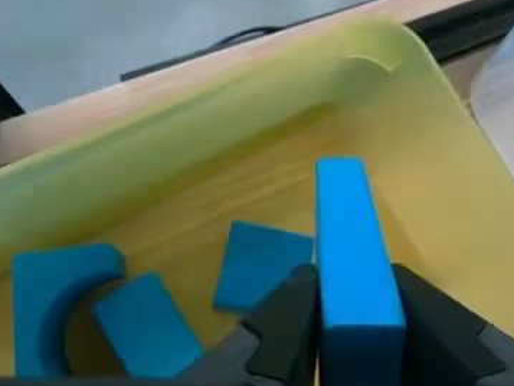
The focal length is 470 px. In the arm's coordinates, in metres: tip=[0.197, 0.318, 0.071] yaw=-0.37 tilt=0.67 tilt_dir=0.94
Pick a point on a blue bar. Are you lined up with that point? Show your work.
Blue bar: pixel (353, 283)
Going straight down, the gripper lands at: (355, 288)
Error right in the image ≈ -0.006 m
Error up in the image ≈ -0.001 m
Image right, in the arm's axes = (cos(yaw), sin(yaw)) = (cos(-0.37), sin(-0.37)) = (0.932, -0.362)
Image up, in the arm's axes = (-sin(yaw), cos(yaw)) = (0.362, 0.932)
Move = error right * image right + error up * image up = -0.006 * (0.932, -0.362) + (-0.001) * (0.362, 0.932) = (-0.006, 0.001) m
New position = tip + move = (0.197, 0.318) + (-0.006, 0.001) = (0.191, 0.319) m
Distance to move = sqrt((-0.006)^2 + 0.001^2) = 0.006 m
Lined up (within 0.02 m)? 0.006 < 0.02, so yes
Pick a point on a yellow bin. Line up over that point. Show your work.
Yellow bin: pixel (483, 218)
Going straight down, the gripper lands at: (355, 288)
Error right in the image ≈ 0.058 m
Error up in the image ≈ 0.030 m
Image right, in the arm's axes = (cos(yaw), sin(yaw)) = (cos(-0.37), sin(-0.37)) = (0.932, -0.362)
Image up, in the arm's axes = (-sin(yaw), cos(yaw)) = (0.362, 0.932)
Move = error right * image right + error up * image up = 0.058 * (0.932, -0.362) + 0.030 * (0.362, 0.932) = (0.065, 0.007) m
New position = tip + move = (0.197, 0.318) + (0.065, 0.007) = (0.262, 0.325) m
Distance to move = sqrt(0.065^2 + 0.007^2) = 0.065 m
Lined up before moving (within 0.02 m)? 0.065 >= 0.02, so no
